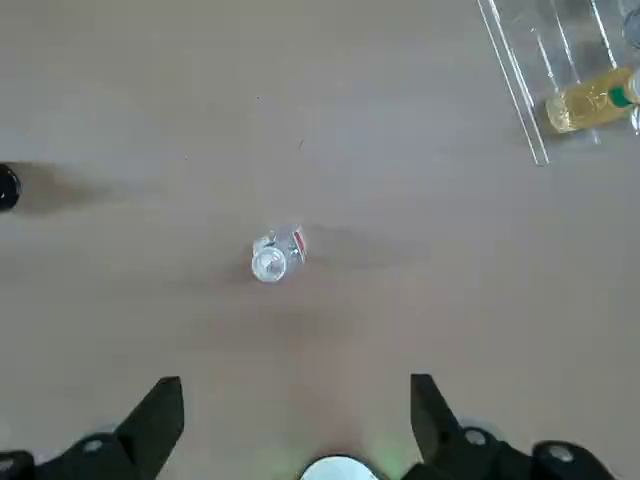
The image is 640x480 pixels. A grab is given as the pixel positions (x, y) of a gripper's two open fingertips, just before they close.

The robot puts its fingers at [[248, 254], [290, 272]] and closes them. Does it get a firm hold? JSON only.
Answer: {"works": true}

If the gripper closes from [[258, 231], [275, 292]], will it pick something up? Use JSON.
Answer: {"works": true}

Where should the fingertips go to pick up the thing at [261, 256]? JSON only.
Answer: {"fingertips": [[263, 234], [279, 288]]}

